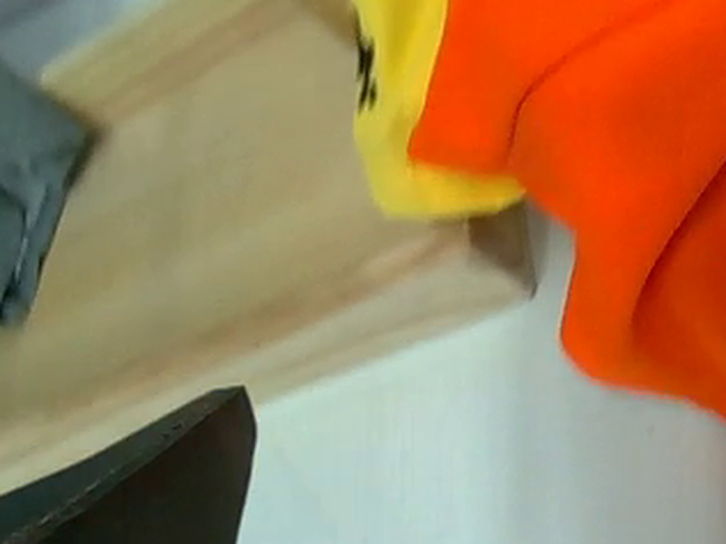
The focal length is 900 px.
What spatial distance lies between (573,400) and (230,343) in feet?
0.499

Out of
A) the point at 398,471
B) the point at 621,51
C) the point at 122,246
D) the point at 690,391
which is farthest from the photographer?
the point at 122,246

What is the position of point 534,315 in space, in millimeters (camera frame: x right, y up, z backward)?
(73, -19, -370)

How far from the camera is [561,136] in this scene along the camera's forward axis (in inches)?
7.93

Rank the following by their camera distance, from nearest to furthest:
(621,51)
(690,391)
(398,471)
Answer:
(621,51)
(690,391)
(398,471)

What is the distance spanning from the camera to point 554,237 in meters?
0.379

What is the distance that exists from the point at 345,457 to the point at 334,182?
146 millimetres

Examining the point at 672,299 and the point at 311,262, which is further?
the point at 311,262

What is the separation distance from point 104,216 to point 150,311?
0.094 metres

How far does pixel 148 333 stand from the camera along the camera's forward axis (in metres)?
0.511

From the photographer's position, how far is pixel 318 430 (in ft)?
1.376

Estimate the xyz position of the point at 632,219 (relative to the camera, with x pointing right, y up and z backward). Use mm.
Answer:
(63, 13, -201)

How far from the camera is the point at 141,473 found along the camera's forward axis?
0.384ft

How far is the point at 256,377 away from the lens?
41.6 centimetres

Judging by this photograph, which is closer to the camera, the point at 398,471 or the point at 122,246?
the point at 398,471

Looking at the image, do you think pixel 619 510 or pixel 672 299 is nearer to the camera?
pixel 672 299

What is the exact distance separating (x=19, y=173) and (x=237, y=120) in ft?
0.502

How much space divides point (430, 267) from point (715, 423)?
0.414 feet

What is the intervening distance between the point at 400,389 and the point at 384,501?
0.168 feet

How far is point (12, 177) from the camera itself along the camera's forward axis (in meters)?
0.592

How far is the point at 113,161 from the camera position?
0.600m

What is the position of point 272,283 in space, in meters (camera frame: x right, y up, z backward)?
(-0.045, -0.007, -0.464)

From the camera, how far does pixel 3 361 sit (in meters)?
0.584
